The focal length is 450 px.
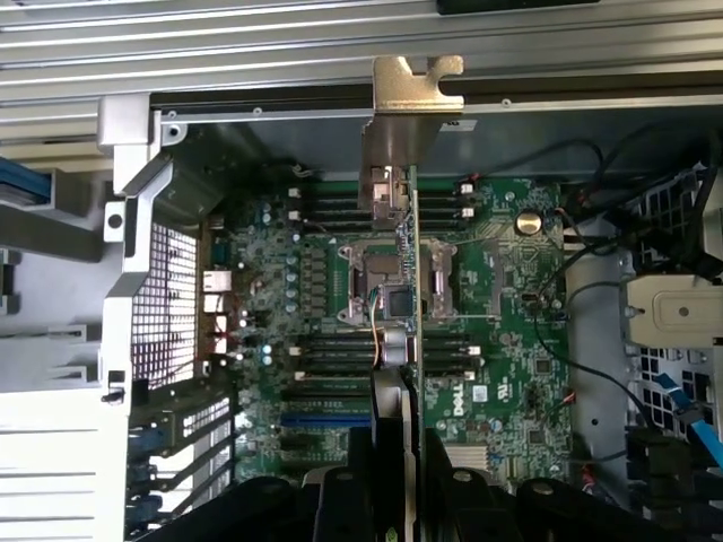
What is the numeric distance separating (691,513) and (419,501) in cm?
27.8

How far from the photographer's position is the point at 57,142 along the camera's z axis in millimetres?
439

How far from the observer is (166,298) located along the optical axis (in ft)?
1.02

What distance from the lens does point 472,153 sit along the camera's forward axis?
331 millimetres

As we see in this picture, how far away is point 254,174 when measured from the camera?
0.38m

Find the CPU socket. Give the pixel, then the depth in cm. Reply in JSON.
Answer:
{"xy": [383, 264], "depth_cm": 38.5}

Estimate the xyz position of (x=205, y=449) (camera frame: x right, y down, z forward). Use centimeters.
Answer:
(-11.5, 12.8, 32.6)

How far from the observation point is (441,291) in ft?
1.23

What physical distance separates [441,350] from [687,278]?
18.1 centimetres

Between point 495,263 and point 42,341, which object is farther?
point 42,341

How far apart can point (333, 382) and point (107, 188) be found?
0.26 m

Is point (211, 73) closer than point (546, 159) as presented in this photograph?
No

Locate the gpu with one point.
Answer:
[412,282]

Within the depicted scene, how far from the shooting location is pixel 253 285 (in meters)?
0.39

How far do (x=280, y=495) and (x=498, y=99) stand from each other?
22.4 centimetres

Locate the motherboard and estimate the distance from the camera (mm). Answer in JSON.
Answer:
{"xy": [497, 294], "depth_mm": 377}

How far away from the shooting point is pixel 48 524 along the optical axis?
0.41 meters

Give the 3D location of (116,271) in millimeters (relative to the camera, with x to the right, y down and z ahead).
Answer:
(-230, -4, 417)

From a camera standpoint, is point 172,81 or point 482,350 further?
point 172,81

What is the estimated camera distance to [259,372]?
38.7 cm
